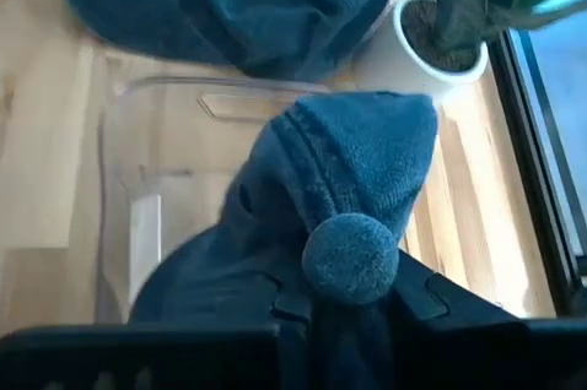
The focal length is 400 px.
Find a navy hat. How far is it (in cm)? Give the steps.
Location: (265, 10)
Edge pixels: (77, 14), (380, 14)
Apparent size = 380 - 77 = 303 px
Physical size ≈ 23.8 cm
Distance = focal length × physical size / apparent size = 400 × 23.8 / 303 = 31.4 cm
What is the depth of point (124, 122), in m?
0.289
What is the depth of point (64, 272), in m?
0.245
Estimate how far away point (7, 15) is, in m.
0.284
